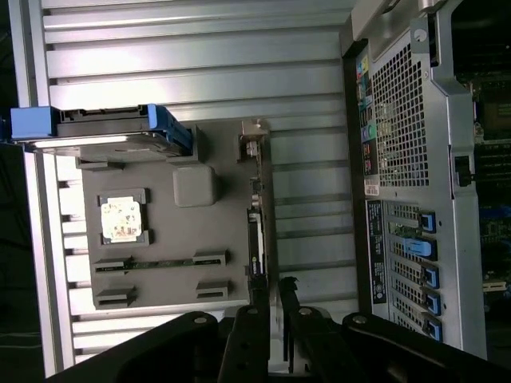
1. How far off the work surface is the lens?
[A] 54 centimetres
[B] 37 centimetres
B
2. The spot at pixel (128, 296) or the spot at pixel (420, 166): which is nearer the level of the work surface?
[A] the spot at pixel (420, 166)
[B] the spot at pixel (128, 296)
B
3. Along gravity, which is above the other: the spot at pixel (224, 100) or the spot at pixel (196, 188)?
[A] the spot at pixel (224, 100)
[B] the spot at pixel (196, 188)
B
